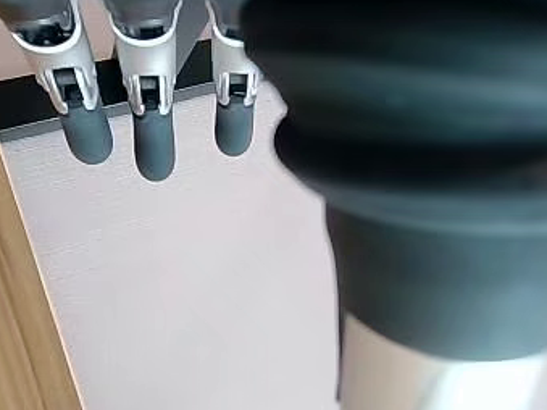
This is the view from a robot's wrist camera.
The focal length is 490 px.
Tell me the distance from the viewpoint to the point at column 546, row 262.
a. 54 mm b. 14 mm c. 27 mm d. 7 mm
a
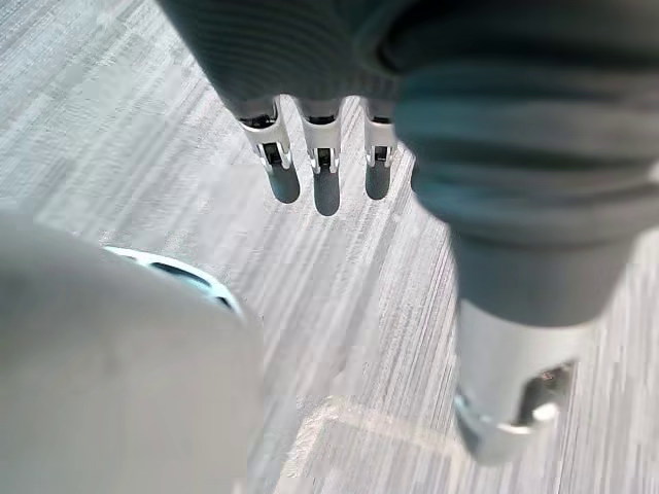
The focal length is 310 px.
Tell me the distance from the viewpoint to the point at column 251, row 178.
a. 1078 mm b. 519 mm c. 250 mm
b
